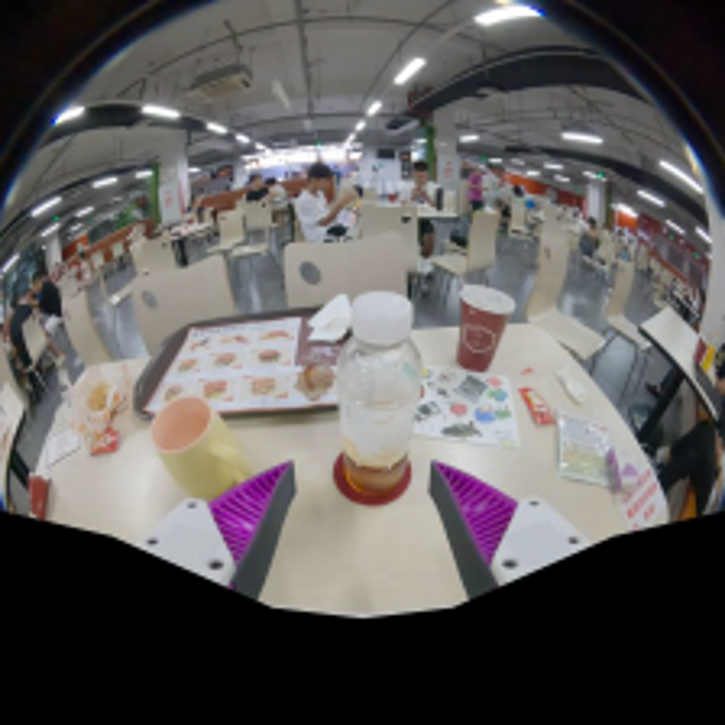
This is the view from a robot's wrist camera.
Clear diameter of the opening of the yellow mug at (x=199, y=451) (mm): 77
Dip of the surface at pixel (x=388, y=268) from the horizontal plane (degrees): 73
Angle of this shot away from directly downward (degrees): 52
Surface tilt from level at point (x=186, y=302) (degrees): 75
